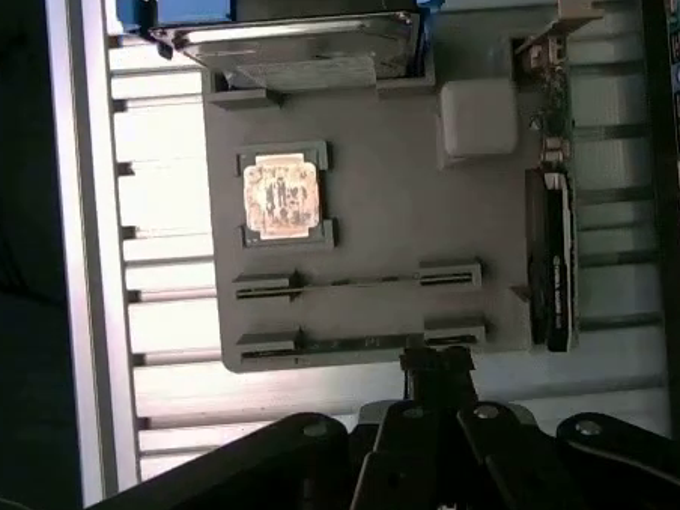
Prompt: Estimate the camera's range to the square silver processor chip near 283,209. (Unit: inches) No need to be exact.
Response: 14 in

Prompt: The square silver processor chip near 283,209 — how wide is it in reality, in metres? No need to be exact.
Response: 0.04 m

